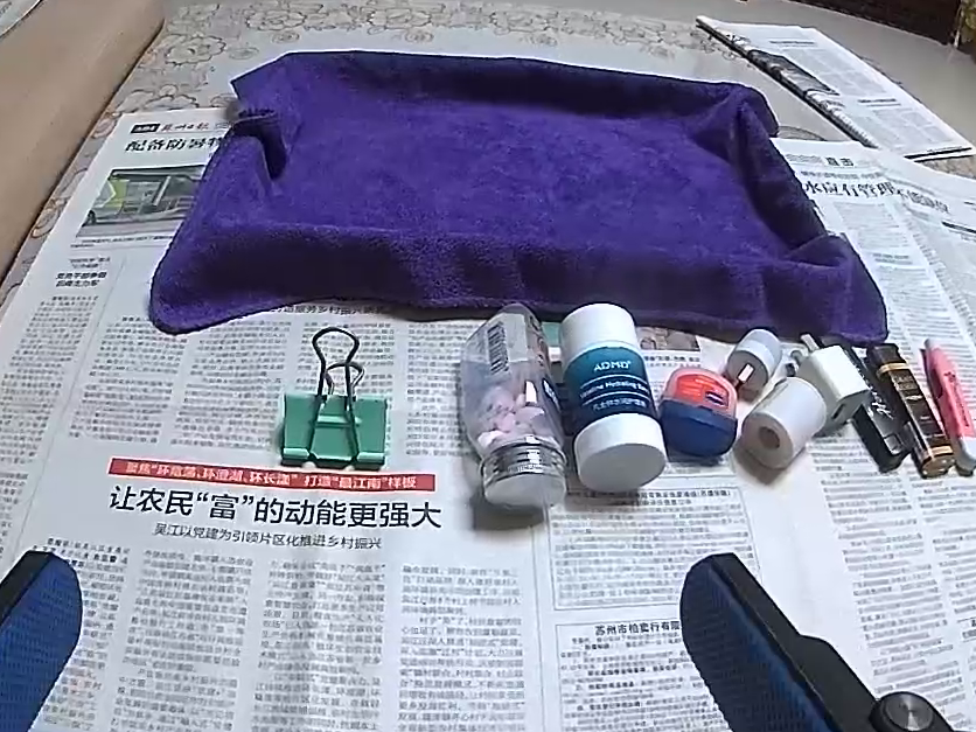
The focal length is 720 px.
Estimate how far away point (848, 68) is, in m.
0.597
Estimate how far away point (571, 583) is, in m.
0.248
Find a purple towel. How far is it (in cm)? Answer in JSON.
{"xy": [430, 182], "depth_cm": 40.8}
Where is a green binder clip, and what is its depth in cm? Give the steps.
Position in the image: (333, 430)
Edges: (284, 396), (385, 399)
Span in the image = sqrt((385 - 284)**2 + (399 - 396)**2) = 101 px
Actual span ~ 4.2 cm
Distance = focal length * actual span / span in the image = 720 * 4.2 / 101 = 29.9 cm
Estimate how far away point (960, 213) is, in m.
0.427
